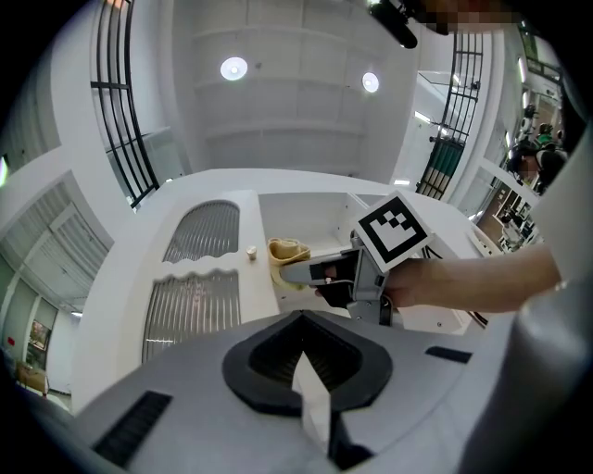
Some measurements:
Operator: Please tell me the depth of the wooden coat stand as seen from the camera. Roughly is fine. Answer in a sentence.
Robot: I can't find the wooden coat stand in this picture.
Operator: Locate a knob and estimate the distance from the camera (cm).
Robot: (249, 252), 25 cm
Operator: distance from camera to point (363, 115)? Roughly is fine. Tell me briefly.
Robot: Point (363, 115) sits about 285 cm away.
Operator: If you measured from the camera, would point (327, 366) or point (377, 315) be closer? Tell me briefly.
Robot: Point (327, 366), I think.
